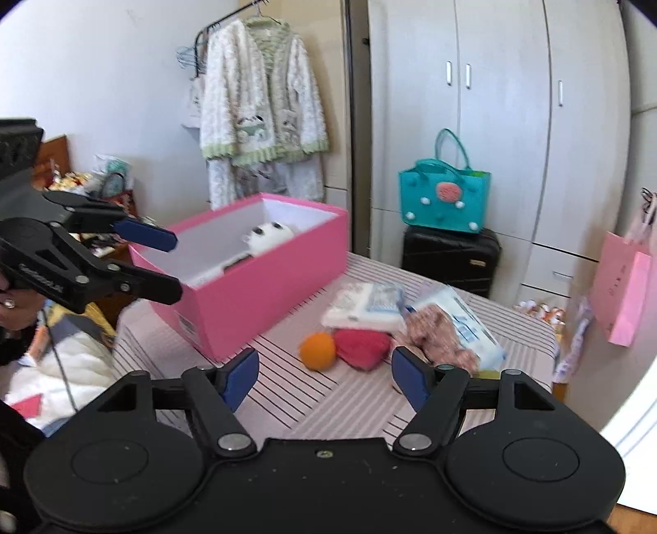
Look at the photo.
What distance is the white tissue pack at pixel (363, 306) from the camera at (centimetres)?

37.2

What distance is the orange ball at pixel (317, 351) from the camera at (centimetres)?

32.8

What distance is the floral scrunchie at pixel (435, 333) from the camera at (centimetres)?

28.9

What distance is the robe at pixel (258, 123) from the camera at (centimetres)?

105.0

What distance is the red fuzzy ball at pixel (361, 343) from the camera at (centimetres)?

32.9

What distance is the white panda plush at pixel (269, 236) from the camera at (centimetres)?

52.3

